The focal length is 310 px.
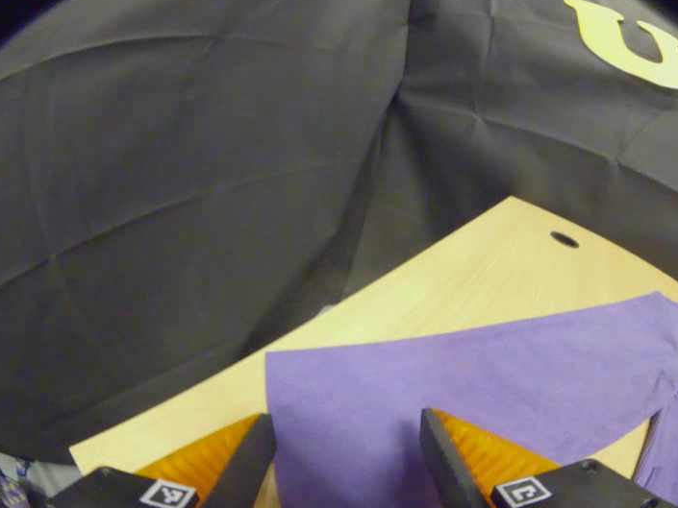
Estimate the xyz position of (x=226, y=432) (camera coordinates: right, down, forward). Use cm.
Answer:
(-4.9, 8.4, 10.3)

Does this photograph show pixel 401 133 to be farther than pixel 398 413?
Yes

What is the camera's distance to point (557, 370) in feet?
0.539

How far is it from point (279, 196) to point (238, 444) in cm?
62.5

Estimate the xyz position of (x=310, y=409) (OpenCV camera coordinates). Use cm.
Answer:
(-1.6, 9.2, 14.1)

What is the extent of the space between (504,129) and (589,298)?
1.780 feet

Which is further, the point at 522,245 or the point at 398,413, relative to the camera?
the point at 522,245

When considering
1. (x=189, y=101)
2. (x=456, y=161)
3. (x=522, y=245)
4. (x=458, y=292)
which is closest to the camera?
(x=458, y=292)

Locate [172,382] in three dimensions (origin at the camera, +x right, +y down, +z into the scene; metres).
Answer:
(-0.407, 0.340, 0.602)

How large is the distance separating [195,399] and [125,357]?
52.1 cm

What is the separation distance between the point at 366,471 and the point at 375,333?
10.4 centimetres

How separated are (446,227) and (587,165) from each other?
442mm

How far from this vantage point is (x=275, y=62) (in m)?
0.507

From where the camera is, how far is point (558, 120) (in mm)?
491

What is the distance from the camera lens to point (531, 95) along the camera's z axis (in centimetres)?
51.7

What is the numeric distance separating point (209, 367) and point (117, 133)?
2.081 feet

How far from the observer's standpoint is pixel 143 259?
47.4 cm

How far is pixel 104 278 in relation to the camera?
16.49 inches

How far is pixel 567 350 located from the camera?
18.1cm

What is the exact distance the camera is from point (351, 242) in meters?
0.972

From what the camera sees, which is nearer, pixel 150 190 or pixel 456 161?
pixel 150 190

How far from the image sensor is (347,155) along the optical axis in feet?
2.559

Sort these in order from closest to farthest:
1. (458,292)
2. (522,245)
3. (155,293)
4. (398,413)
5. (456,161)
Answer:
(398,413)
(458,292)
(522,245)
(155,293)
(456,161)
